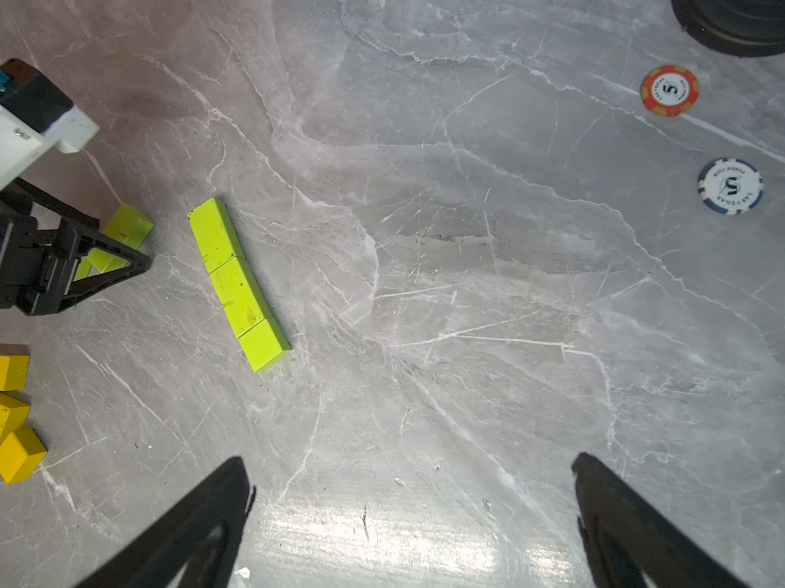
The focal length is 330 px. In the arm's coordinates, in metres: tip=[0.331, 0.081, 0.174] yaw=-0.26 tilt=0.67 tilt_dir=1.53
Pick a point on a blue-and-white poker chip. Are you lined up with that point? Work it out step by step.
Blue-and-white poker chip: at (729, 184)
Going straight down, the gripper lands at: (450, 401)
Error right in the image: about 0.207 m
Error up in the image: about 0.148 m
Image right, in the arm's axes = (cos(yaw), sin(yaw)) = (cos(-0.26), sin(-0.26)) = (0.966, -0.257)
Image up, in the arm's axes = (-sin(yaw), cos(yaw)) = (0.257, 0.966)
Move = error right * image right + error up * image up = 0.207 * (0.966, -0.257) + 0.148 * (0.257, 0.966) = (0.238, 0.090) m
New position = tip + move = (0.331, 0.081) + (0.238, 0.090) = (0.569, 0.171) m
Distance to move = sqrt(0.238^2 + 0.090^2) = 0.254 m
Lined up (within 0.02 m)? 0.254 >= 0.02, so no
